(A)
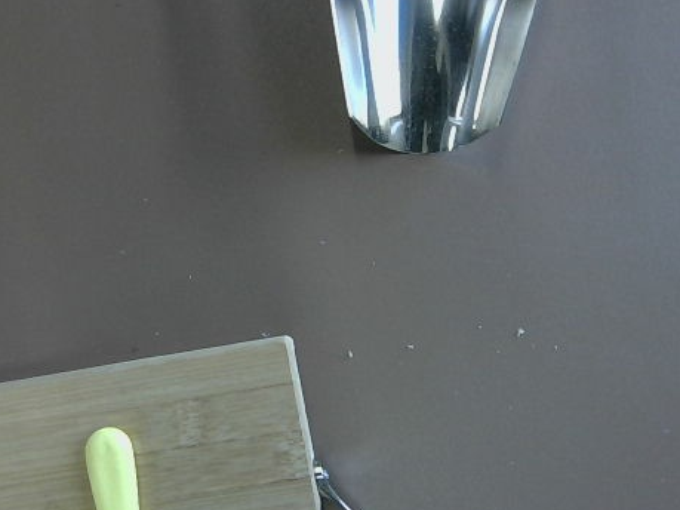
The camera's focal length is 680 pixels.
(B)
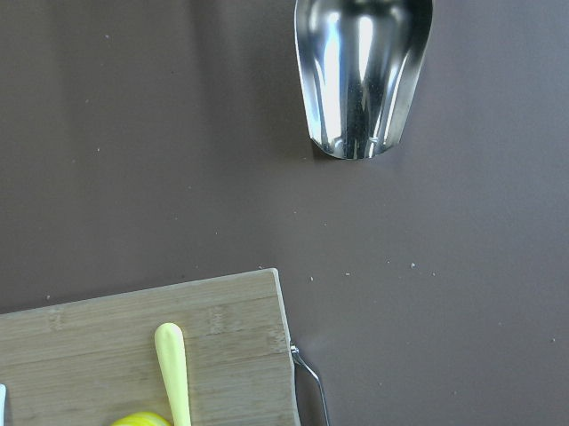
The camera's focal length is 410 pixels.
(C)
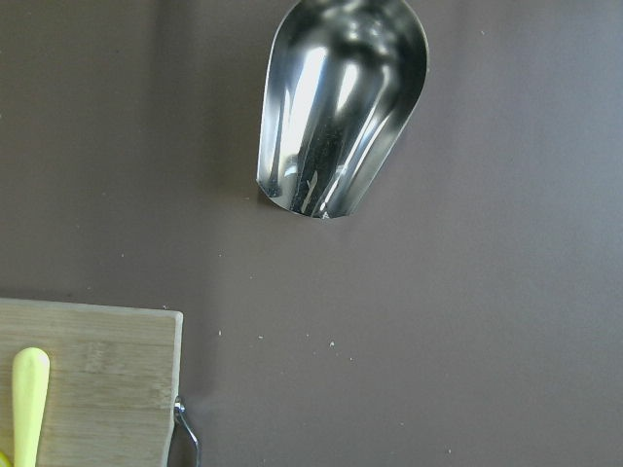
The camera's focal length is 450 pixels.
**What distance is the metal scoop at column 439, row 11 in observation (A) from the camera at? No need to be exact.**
Approximately 31 centimeters.

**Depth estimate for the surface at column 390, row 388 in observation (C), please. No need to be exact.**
The depth is 33 centimeters.

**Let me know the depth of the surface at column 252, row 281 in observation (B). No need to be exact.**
Around 32 centimeters.

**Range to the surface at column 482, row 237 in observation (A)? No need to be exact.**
Roughly 33 centimeters from the viewpoint.

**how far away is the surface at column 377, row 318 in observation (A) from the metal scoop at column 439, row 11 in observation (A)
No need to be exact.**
They're about 14 centimeters apart.

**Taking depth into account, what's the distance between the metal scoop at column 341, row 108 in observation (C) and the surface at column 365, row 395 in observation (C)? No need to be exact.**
They're about 20 centimeters apart.

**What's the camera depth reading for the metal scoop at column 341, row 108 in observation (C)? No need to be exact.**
Close to 30 centimeters.

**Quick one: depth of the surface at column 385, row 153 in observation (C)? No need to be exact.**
Approximately 30 centimeters.

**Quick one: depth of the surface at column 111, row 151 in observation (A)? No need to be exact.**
33 centimeters.

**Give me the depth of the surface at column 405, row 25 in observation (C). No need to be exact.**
27 centimeters, roughly.

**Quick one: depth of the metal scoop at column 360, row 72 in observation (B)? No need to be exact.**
Roughly 31 centimeters.

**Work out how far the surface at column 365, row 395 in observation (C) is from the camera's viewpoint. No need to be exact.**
33 centimeters.

